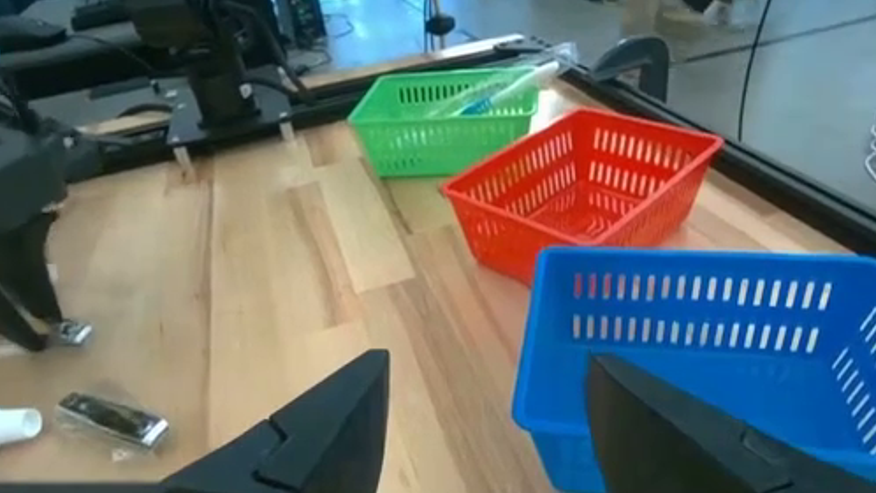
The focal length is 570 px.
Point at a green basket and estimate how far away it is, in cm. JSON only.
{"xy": [421, 145], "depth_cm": 46.7}
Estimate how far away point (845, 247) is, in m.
0.350
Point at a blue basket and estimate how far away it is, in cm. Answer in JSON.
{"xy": [788, 335], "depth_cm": 26.8}
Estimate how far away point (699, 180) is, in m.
0.370
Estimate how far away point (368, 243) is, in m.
0.416
